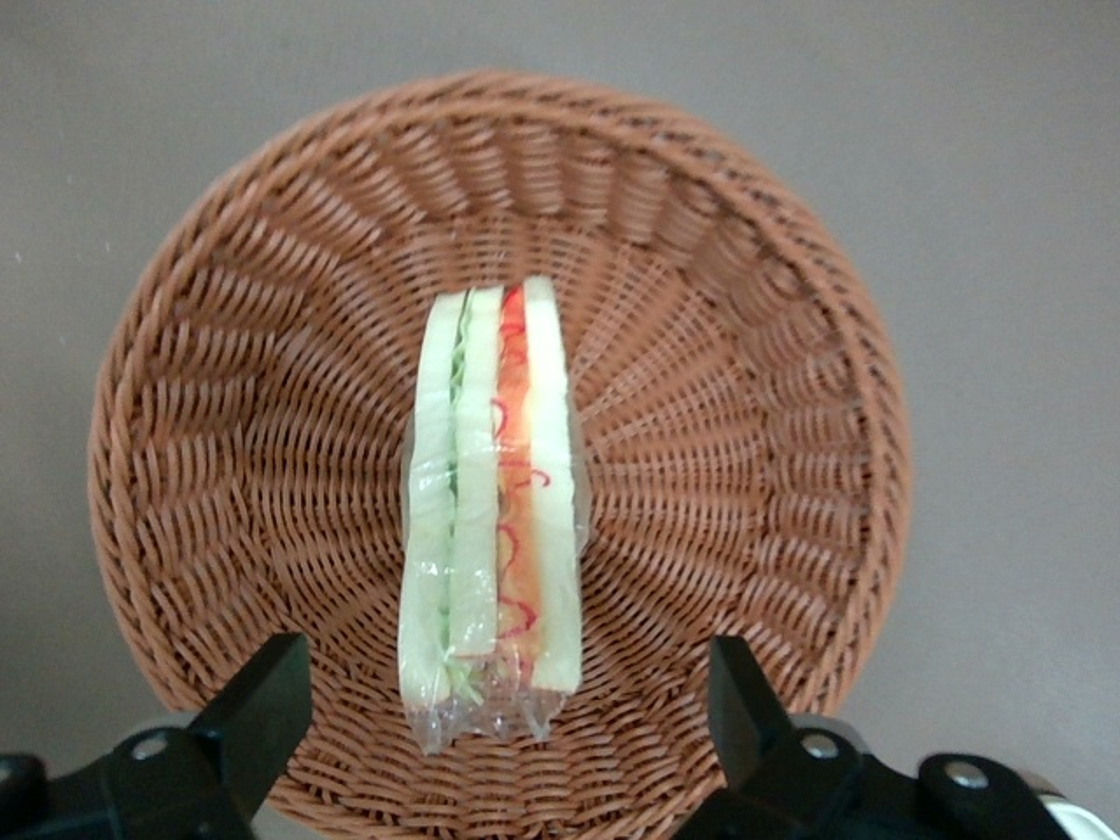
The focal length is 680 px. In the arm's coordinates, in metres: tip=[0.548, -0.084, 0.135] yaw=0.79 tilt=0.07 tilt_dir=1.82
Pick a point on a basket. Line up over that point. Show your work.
Basket: at (732, 366)
Going straight down, the gripper lands at: (517, 611)
Error right in the image ≈ 0.087 m
Error up in the image ≈ 0.064 m
Image right, in the arm's axes = (cos(yaw), sin(yaw)) = (cos(0.79), sin(0.79)) = (0.704, 0.710)
Image up, in the arm's axes = (-sin(yaw), cos(yaw)) = (-0.710, 0.704)
Move = error right · image right + error up · image up = 0.087 · (0.704, 0.710) + 0.064 · (-0.710, 0.704) = (0.016, 0.107) m
Goal = tip + move = (0.548, -0.084) + (0.016, 0.107) = (0.564, 0.023) m
Distance to move = √(0.016² + 0.107²) = 0.108 m
Already lined up (within 0.02 m)? 0.108 ≥ 0.02, so no
